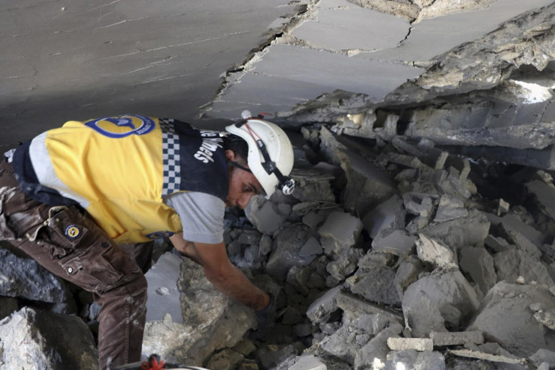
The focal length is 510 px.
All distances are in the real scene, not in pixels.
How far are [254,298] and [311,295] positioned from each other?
1.93 feet

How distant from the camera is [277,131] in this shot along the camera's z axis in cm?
284

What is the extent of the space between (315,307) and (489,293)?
105cm

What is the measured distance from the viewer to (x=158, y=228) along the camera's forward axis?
111 inches

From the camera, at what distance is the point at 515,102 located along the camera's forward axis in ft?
13.6

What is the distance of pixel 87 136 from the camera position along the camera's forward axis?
255 centimetres

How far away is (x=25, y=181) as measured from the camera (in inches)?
97.3

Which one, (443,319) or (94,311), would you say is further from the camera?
(94,311)

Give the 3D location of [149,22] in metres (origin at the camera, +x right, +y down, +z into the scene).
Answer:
(-0.62, -0.79, 2.50)

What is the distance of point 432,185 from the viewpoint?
415 cm

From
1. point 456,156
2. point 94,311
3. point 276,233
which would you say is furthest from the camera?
point 456,156

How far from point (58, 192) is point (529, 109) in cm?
347

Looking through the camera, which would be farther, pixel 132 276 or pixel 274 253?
pixel 274 253

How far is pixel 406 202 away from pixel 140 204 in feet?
6.88

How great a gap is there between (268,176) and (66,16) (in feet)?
4.06

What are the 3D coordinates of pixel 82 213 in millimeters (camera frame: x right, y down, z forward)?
(-986, 145, 2600)

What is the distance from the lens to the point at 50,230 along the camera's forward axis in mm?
2426

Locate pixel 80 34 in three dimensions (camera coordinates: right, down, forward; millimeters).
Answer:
(-936, -713, 2438)

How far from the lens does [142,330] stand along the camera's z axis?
8.20 ft

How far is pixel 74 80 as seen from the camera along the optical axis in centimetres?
287

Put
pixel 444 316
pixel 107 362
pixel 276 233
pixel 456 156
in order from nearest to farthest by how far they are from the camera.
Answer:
1. pixel 107 362
2. pixel 444 316
3. pixel 276 233
4. pixel 456 156

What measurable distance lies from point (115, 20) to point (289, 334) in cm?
223
